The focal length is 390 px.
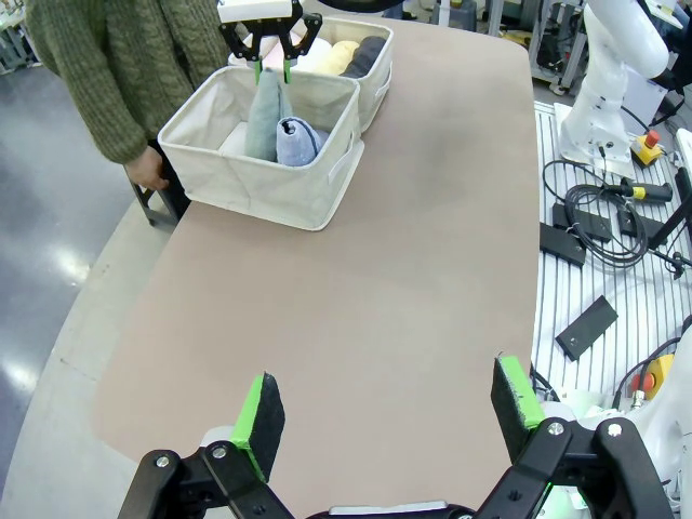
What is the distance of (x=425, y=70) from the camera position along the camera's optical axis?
823mm

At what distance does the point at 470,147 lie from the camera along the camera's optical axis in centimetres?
69.5

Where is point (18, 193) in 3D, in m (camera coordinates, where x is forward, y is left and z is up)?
(1.988, 2.229, 0.481)

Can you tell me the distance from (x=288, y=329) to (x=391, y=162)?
0.346m

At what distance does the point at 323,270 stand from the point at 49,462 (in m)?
1.592

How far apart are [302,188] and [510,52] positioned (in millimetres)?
768

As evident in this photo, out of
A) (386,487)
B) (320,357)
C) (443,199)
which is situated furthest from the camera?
(443,199)

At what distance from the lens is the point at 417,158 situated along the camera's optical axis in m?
0.684

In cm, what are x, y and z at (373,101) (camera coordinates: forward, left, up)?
(69.3, -5.6, 30.5)

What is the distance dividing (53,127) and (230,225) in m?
2.843

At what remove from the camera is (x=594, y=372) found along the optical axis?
0.608m

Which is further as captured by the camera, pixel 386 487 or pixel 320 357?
pixel 320 357

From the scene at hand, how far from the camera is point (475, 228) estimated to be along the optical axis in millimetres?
605

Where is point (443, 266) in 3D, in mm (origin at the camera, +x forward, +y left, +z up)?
(574, -149, -5)

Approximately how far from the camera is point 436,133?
715mm

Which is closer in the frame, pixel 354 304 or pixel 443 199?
pixel 354 304

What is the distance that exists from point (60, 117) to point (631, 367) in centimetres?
358.2

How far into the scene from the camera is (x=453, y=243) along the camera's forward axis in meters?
0.593

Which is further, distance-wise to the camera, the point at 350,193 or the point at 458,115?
the point at 458,115

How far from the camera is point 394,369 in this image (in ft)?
1.654

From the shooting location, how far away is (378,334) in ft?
1.734

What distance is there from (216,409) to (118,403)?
6.39 inches

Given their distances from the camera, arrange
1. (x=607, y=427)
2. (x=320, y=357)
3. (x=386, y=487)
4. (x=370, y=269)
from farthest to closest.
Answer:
(x=370, y=269) > (x=320, y=357) > (x=386, y=487) > (x=607, y=427)
